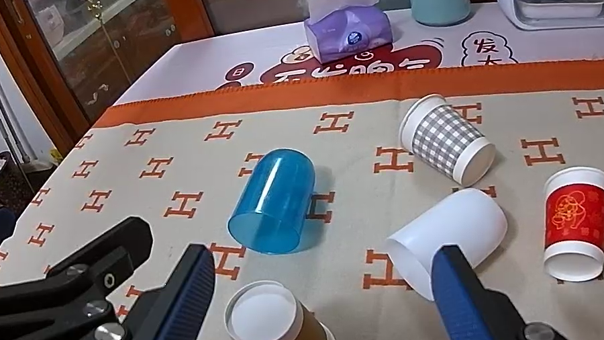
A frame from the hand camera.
1. If you cut the photo vertically between the red cup at (577, 222) and the blue plastic cup at (272, 201), would the blue plastic cup at (272, 201) be on the left-hand piece?
Yes
2. Moving the center of a region of interest from the red cup at (577, 222) over to the grey checked cup at (446, 140), is the horizontal move to the left or right?
Left
3. If a tracker's offset is estimated x minus true x (rightward positive), and it put the estimate on the grey checked cup at (446, 140) when the truth was the brown paper cup at (281, 336), is the offset negative or positive?
Positive
